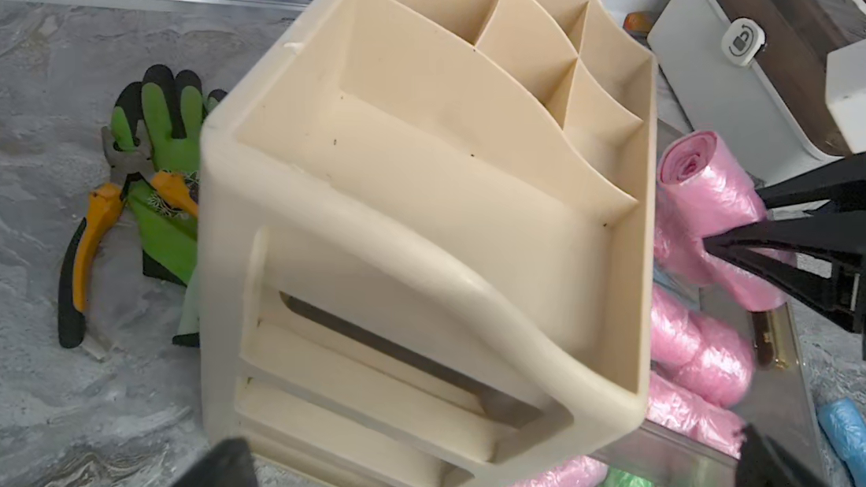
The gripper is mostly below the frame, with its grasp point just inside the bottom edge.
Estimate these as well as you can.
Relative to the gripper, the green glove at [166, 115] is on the left.
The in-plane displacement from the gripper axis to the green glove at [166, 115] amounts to 268 millimeters left and 68 millimeters down.
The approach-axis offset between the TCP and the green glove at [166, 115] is 336 millimeters.
